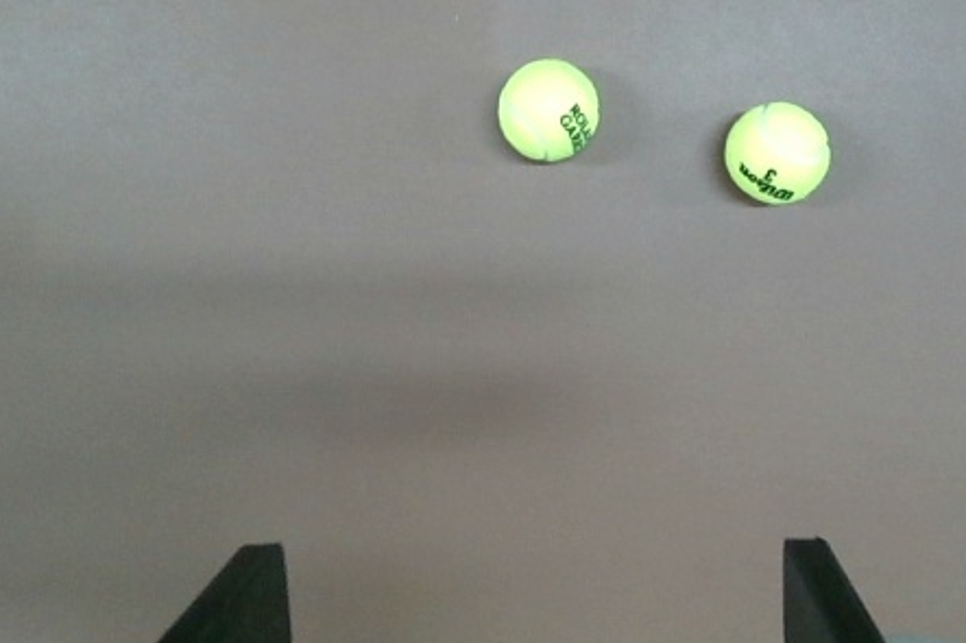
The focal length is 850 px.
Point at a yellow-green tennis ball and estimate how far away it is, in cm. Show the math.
Position in the image: (550, 112)
Endpoints: (549, 59), (549, 160)
Apparent size = 160 - 59 = 101 px
Physical size ≈ 6.5 cm
Depth = focal length × physical size / apparent size = 850 × 6.5 / 101 = 54.7 cm
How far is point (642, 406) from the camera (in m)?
0.627
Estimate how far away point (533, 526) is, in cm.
64.1
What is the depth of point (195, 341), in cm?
63.3
